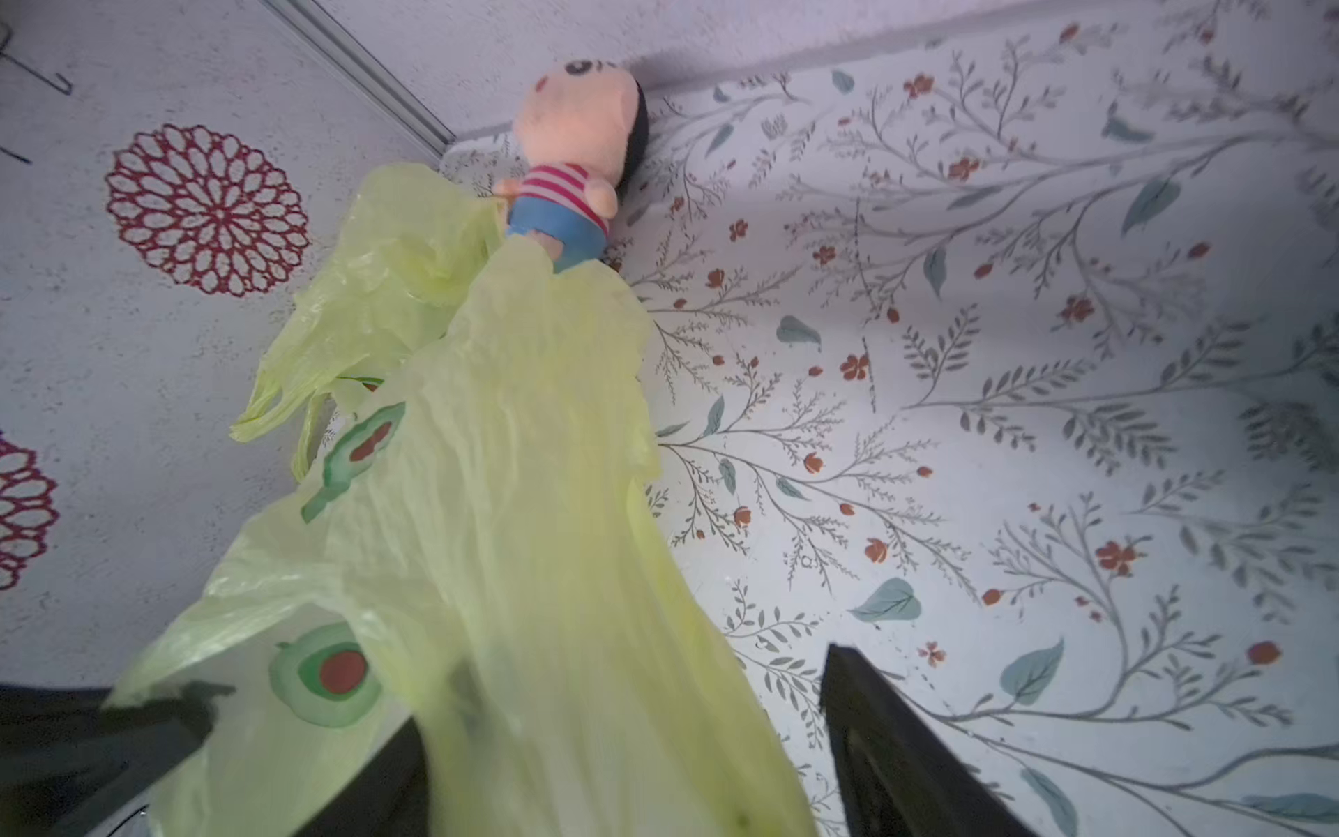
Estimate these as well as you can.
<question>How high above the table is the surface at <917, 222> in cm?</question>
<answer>0</answer>
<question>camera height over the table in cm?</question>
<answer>28</answer>
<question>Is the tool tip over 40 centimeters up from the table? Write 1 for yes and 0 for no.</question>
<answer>0</answer>
